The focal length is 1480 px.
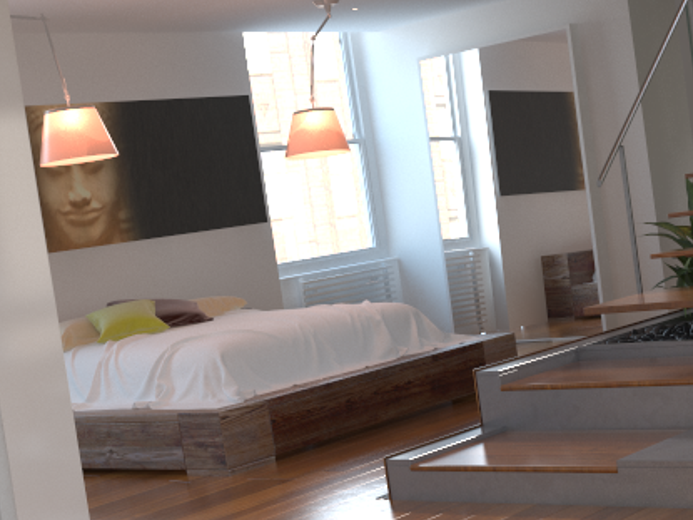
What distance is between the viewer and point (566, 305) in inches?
393

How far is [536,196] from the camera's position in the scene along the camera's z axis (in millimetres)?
10063

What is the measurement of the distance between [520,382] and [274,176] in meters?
4.89

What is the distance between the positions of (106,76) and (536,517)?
5.19 m

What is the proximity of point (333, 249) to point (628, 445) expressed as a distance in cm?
585

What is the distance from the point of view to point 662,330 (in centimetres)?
643

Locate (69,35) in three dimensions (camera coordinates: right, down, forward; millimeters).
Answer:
(-1640, -1326, 8926)

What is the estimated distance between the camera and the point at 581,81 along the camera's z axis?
32.2 ft

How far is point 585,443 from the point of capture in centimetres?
523

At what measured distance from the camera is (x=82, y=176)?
889 centimetres

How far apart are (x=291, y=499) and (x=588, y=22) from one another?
5081 millimetres

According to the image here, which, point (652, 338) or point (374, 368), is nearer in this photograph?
point (652, 338)

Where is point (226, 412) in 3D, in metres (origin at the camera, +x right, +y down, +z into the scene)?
(-0.52, 0.67, 6.49)

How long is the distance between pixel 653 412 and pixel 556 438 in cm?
37

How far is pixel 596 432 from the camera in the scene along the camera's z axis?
214 inches

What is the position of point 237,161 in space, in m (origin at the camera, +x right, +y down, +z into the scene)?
(-0.71, -0.65, 9.82)

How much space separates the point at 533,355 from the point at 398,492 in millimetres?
1036

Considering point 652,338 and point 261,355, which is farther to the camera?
point 261,355

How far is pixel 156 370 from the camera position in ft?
23.6

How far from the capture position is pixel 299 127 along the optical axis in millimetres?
7918

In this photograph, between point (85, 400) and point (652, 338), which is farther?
point (85, 400)
